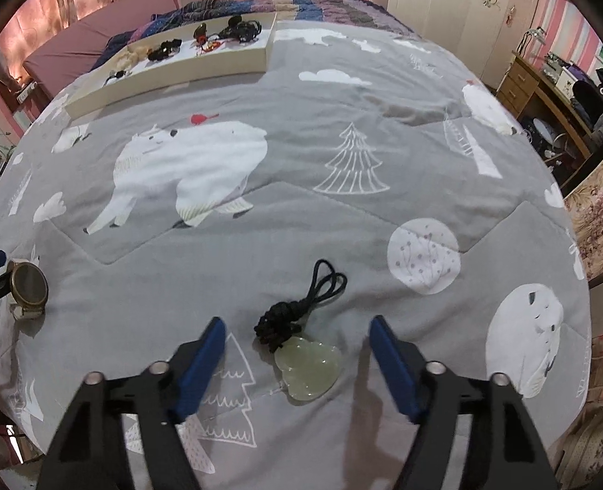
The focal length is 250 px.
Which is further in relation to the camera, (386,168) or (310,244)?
(386,168)

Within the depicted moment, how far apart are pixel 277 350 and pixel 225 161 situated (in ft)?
0.456

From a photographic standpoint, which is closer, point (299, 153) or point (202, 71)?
point (299, 153)

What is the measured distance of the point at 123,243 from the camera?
0.478 ft

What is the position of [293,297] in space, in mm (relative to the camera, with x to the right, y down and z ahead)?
(-4, 29, 135)

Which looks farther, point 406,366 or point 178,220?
point 178,220

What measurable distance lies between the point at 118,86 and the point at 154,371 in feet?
1.152

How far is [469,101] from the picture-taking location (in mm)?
243

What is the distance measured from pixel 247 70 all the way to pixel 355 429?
346mm

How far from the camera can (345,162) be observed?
178 millimetres

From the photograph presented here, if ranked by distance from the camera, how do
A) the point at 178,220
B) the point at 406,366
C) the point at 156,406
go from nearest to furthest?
the point at 156,406 < the point at 406,366 < the point at 178,220

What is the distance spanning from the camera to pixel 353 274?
0.463 feet

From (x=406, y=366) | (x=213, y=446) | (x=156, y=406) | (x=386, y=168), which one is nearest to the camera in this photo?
(x=156, y=406)

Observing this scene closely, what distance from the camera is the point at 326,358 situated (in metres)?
0.116

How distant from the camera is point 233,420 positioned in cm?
10.4

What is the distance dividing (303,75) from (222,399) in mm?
308

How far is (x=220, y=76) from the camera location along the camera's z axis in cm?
23.7

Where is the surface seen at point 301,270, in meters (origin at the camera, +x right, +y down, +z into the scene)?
(0.000, 0.015, 0.142)

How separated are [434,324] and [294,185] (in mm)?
129

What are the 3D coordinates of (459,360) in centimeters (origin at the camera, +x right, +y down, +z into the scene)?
(9.9, 7.1, 11.8)

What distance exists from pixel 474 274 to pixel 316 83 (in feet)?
0.781

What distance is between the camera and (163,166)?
174 mm

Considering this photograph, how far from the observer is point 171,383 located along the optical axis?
0.212 feet
